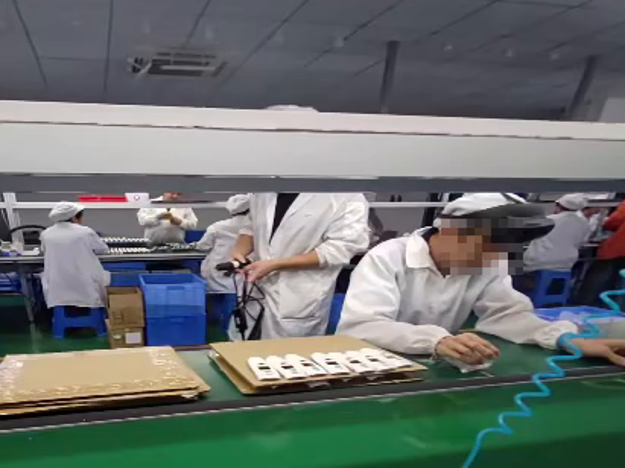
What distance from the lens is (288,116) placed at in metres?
0.399

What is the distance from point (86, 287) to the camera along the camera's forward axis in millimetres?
3162

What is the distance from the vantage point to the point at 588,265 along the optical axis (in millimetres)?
6608

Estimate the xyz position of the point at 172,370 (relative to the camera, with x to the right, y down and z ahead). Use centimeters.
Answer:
(-26.3, 33.6, 84.4)

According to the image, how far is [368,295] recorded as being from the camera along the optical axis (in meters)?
1.316

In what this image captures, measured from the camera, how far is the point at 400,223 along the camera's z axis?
5.170 meters

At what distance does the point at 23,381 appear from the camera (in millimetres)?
733

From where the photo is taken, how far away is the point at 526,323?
4.398 feet

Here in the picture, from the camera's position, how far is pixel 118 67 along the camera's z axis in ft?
15.450

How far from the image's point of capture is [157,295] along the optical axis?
9.866 ft

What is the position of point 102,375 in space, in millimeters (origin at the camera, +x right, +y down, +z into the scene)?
(-393, 339, 801)
